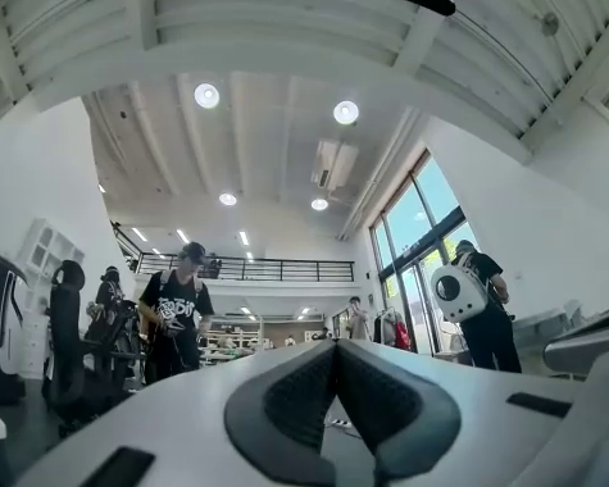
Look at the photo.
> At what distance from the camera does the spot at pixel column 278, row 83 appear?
roughly 3815 mm
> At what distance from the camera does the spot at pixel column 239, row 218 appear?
roughly 6574 mm
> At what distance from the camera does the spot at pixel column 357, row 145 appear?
roughly 4911 mm
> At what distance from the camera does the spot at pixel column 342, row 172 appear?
roughly 5006 mm
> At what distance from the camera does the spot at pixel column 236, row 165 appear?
roughly 5898 mm
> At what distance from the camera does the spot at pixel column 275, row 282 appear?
roughly 5796 mm
